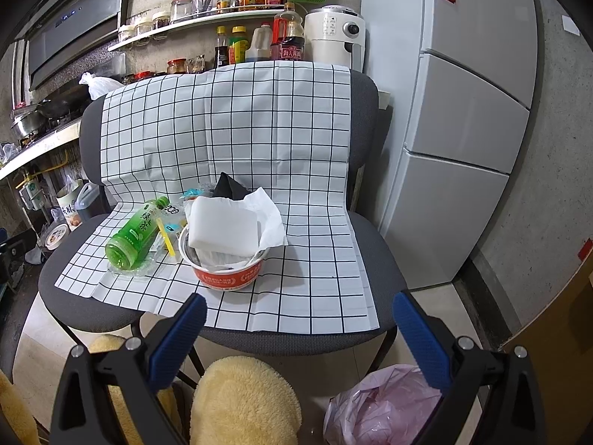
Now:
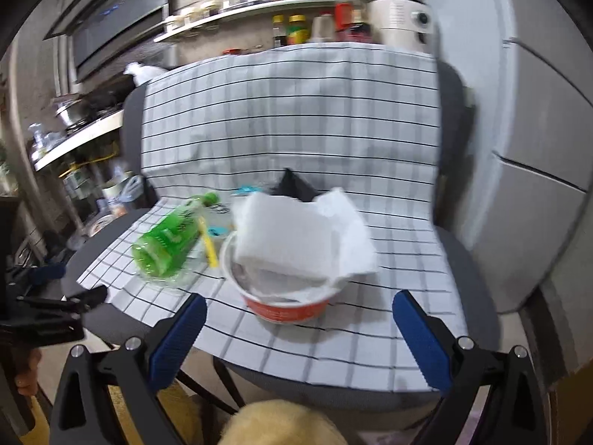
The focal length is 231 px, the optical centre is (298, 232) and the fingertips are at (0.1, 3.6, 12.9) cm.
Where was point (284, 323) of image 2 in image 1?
[227, 290]
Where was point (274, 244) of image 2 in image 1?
[216, 233]
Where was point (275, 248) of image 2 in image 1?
[217, 236]
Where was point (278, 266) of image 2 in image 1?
[219, 248]
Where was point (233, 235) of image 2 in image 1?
[185, 229]
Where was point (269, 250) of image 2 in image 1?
[213, 237]
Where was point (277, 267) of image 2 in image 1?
[218, 249]
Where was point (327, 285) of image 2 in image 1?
[254, 257]
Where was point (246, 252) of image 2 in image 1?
[196, 239]
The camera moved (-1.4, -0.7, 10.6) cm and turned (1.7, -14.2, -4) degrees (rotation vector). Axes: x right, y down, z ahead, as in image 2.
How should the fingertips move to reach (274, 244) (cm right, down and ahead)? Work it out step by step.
Match in image 1: (216, 233)
Lens distortion: too large to triangulate
Depth by eye: about 21.1 cm
Right of the camera = (x - centre x) * depth / focal length = (274 - 298) * 21.1 / 231 = -2.2 cm
Down from the camera = (y - centre y) * depth / focal length = (244 - 232) * 21.1 / 231 = 1.1 cm
From the fingertips = (right, down, depth) - fingertips = (-2.2, 1.1, 21.1) - (0.1, 3.6, 12.9) = (-2.3, -2.5, 8.2) cm
Would closing now pinch that exact spot? no
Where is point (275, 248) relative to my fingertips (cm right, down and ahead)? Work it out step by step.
Match in image 1: (217, 236)
Lens distortion: small
Corrected for the turn = (217, 236) rotated by (-1.7, 14.2, 4) degrees = (277, 239)
Disparity in y = 239 - 248 = -9 px, too small to triangulate
Depth by eye: about 21.1 cm
Right of the camera = (x - centre x) * depth / focal length = (275 - 298) * 21.1 / 231 = -2.1 cm
Down from the camera = (y - centre y) * depth / focal length = (248 - 232) * 21.1 / 231 = 1.5 cm
From the fingertips = (right, down, depth) - fingertips = (-2.1, 1.5, 21.1) - (0.1, 3.6, 12.9) = (-2.2, -2.1, 8.2) cm
Would closing now pinch that exact spot? no
